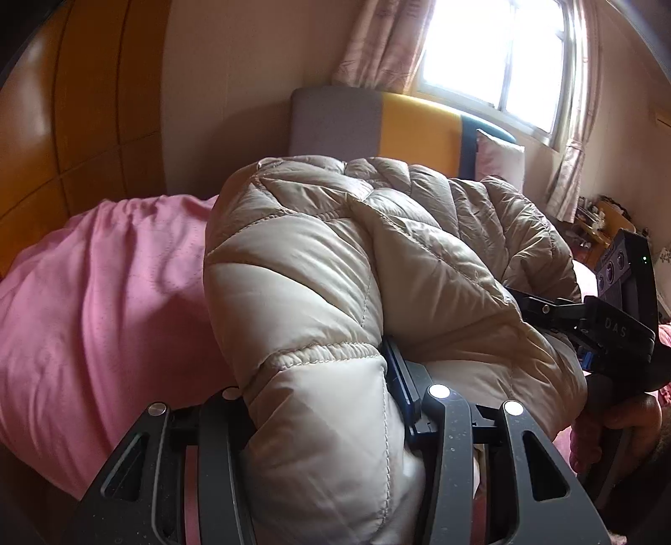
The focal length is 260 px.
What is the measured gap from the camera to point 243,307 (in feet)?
0.277

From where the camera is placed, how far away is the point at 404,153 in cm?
93.9

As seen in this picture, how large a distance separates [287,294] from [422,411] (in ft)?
0.197

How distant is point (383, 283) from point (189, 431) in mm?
98

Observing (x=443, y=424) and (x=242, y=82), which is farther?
(x=242, y=82)

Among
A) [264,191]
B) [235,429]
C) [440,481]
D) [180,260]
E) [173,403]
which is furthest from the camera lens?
[180,260]

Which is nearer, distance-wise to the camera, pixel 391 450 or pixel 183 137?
pixel 391 450

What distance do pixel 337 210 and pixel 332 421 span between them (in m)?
0.092

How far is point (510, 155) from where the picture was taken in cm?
85.1

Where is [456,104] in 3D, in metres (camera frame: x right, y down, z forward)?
(0.673, -0.966, 1.070)

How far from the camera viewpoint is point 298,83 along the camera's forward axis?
957mm

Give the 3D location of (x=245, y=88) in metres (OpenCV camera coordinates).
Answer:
(-0.432, -0.930, 0.949)

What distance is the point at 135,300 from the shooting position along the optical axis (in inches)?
10.08

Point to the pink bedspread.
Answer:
(97, 302)

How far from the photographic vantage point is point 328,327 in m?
0.084

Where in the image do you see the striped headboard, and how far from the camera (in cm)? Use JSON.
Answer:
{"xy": [399, 126], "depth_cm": 89.5}

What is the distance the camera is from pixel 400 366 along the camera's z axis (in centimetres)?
9.2

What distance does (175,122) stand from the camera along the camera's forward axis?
39.39 inches

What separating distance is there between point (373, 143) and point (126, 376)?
1.038 m
